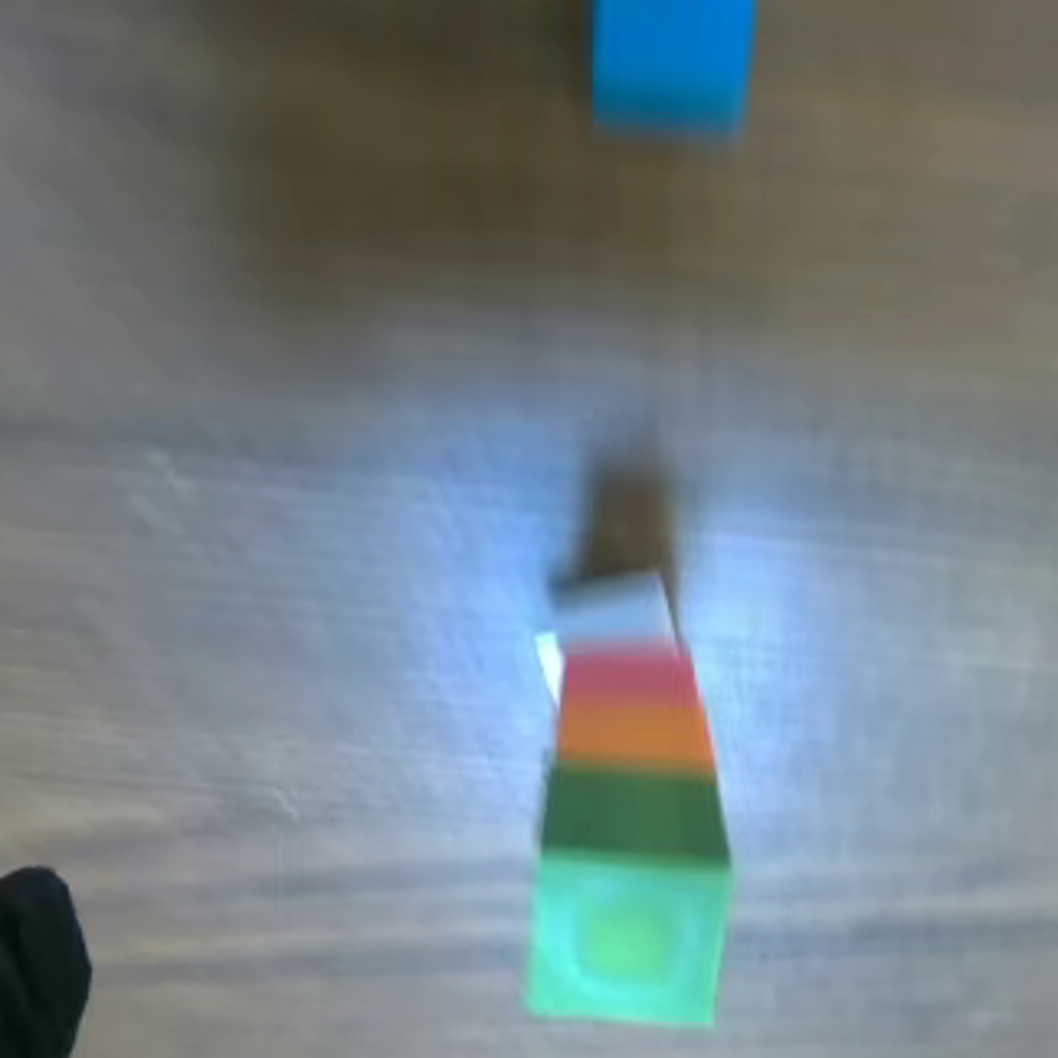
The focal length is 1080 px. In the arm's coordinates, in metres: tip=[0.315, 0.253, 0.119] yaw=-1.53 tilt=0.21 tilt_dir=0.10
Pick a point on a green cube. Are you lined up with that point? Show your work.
Green cube: at (633, 935)
Where the gripper would land: (606, 566)
Error right in the image ≈ 0.006 m
Error up in the image ≈ -0.025 m
Image right, in the arm's axes = (cos(yaw), sin(yaw)) = (cos(-1.53), sin(-1.53)) = (0.041, -0.999)
Image up, in the arm's axes = (-sin(yaw), cos(yaw)) = (0.999, 0.041)
Move = error right * image right + error up * image up = 0.006 * (0.041, -0.999) + (-0.025) * (0.999, 0.041) = (-0.025, -0.007) m
Goal = tip + move = (0.315, 0.253) + (-0.025, -0.007) = (0.290, 0.246) m
Length of the move = sqrt((-0.025)^2 + (-0.007)^2) = 0.026 m
Lined up (within 0.02 m)? 0.026 >= 0.02, so no
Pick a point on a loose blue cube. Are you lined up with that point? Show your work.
Loose blue cube: at (673, 54)
Where the gripper would land: (606, 566)
Error right in the image ≈ 0.009 m
Error up in the image ≈ 0.093 m
Image right, in the arm's axes = (cos(yaw), sin(yaw)) = (cos(-1.53), sin(-1.53)) = (0.041, -0.999)
Image up, in the arm's axes = (-sin(yaw), cos(yaw)) = (0.999, 0.041)
Move = error right * image right + error up * image up = 0.009 * (0.041, -0.999) + 0.093 * (0.999, 0.041) = (0.093, -0.005) m
Goal = tip + move = (0.315, 0.253) + (0.093, -0.005) = (0.408, 0.248) m
Length of the move = sqrt(0.093^2 + (-0.005)^2) = 0.093 m
Lined up (within 0.02 m)? 0.093 >= 0.02, so no
